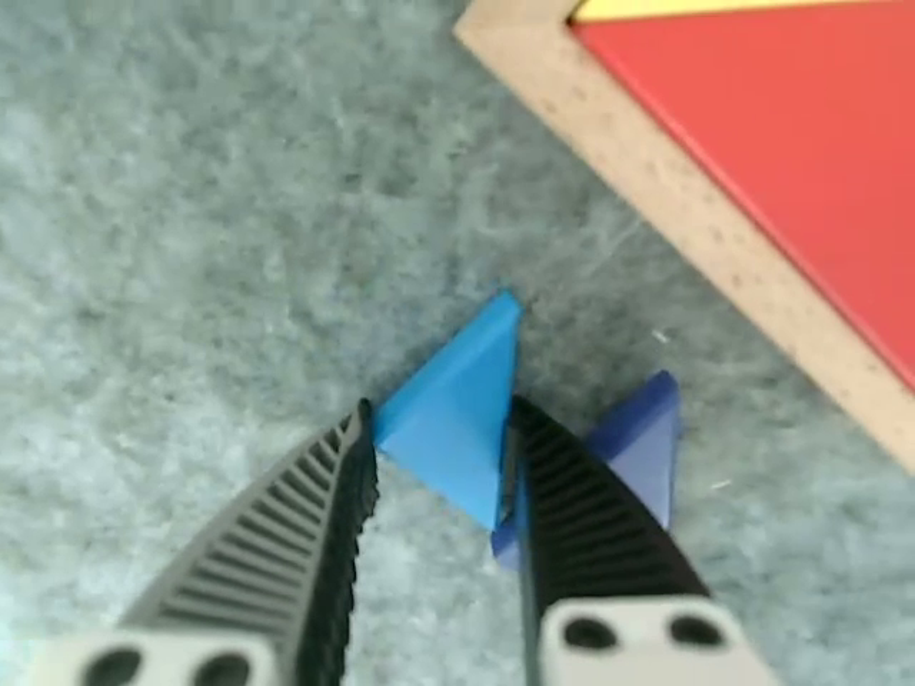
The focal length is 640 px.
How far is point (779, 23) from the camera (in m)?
0.08
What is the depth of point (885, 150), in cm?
9.0
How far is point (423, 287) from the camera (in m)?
0.11
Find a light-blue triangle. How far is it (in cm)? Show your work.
Location: (439, 428)
Opposite edges: (391, 398), (507, 411)
Size in pixels = sqrt((507 - 391)**2 + (411 - 398)**2) = 117 px
Real size ~ 2.1 cm
Distance from the camera = focal length * real size / size in pixels = 640 * 2.1 / 117 = 11.5 cm
